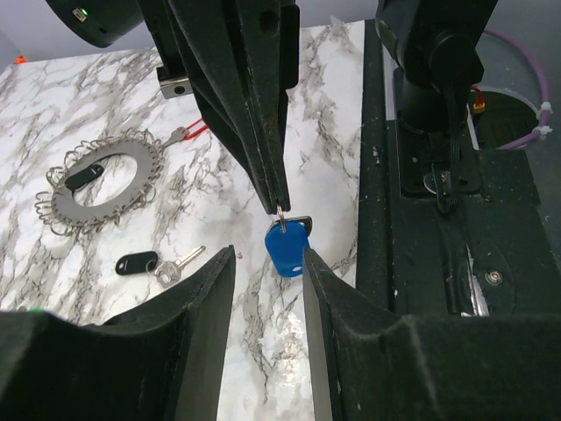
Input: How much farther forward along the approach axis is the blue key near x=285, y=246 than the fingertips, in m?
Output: 0.017 m.
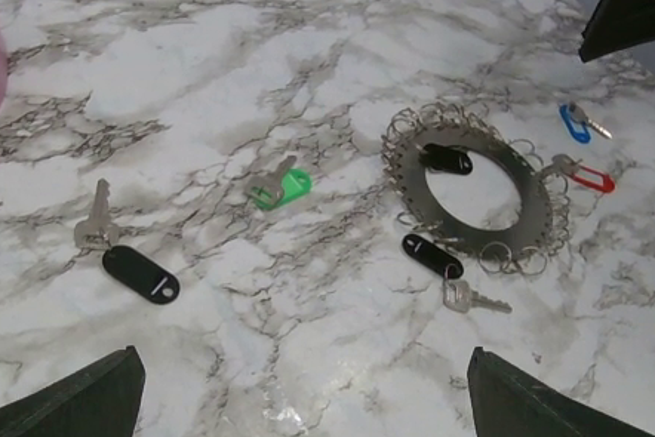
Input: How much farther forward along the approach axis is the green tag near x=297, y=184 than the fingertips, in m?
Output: 0.241 m.
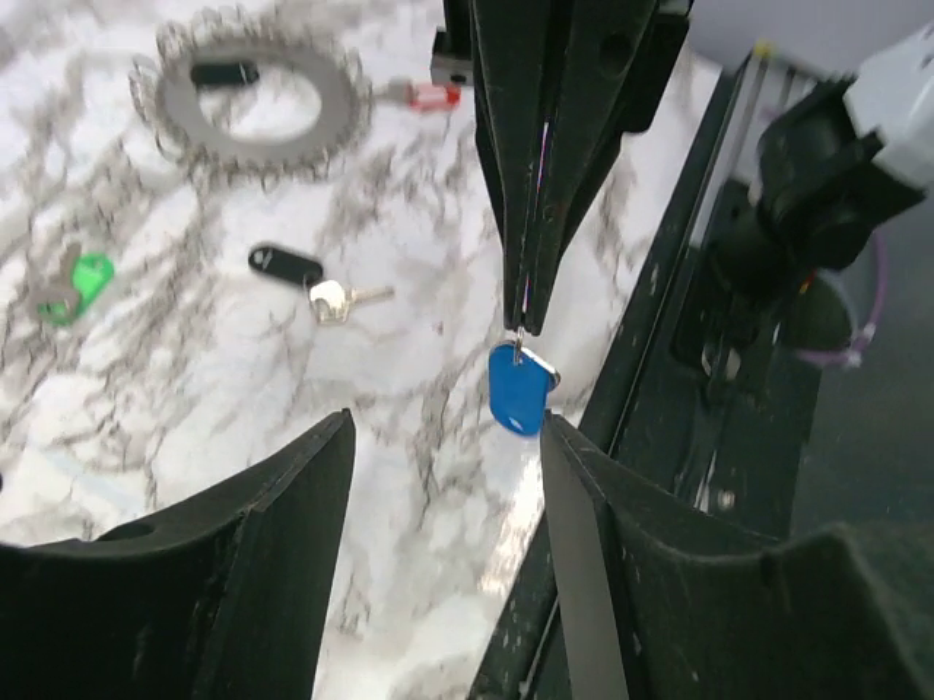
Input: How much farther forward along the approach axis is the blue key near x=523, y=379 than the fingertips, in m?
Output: 0.035 m.
